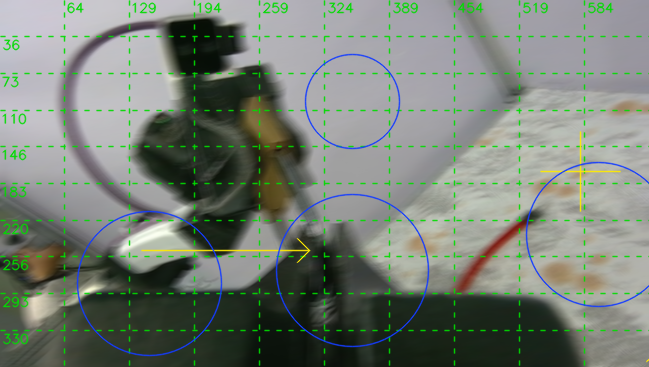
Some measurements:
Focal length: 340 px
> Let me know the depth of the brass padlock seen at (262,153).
6.7 inches.
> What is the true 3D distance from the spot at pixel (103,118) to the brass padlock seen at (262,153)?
26.8 inches.
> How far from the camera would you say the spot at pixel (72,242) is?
29.0 inches.
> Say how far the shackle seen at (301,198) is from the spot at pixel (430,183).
29.1 inches.
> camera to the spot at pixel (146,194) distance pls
29.7 inches.
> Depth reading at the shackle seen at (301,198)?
5.9 inches.
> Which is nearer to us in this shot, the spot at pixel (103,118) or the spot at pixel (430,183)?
The spot at pixel (103,118).
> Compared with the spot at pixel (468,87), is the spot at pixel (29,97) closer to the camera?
Yes.
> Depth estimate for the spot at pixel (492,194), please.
26.4 inches.
